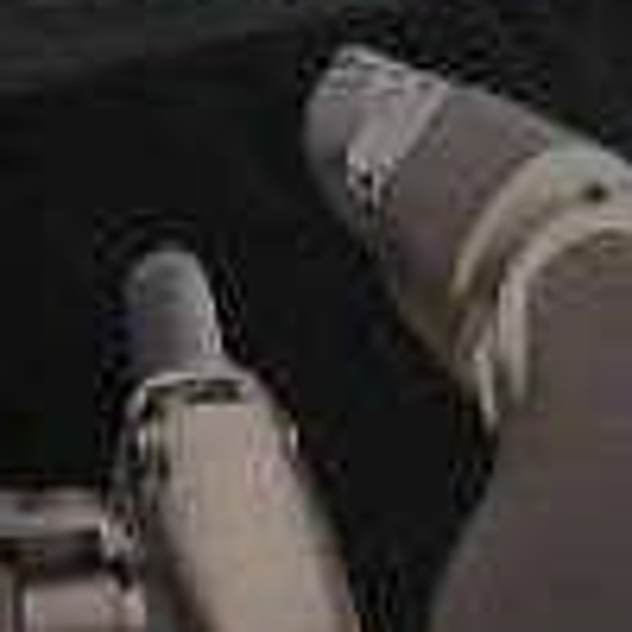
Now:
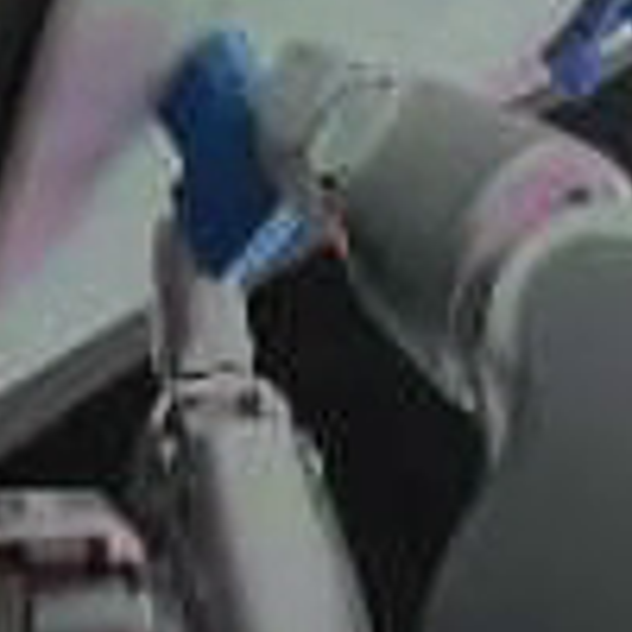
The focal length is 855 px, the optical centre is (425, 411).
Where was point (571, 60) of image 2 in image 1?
out of view
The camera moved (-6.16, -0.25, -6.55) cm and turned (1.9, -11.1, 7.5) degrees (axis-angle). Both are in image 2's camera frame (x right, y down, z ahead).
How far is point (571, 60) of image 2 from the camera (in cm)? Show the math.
Same point in image 1: out of view, so can't triangulate
Depth by eye ≈ 29.5 cm
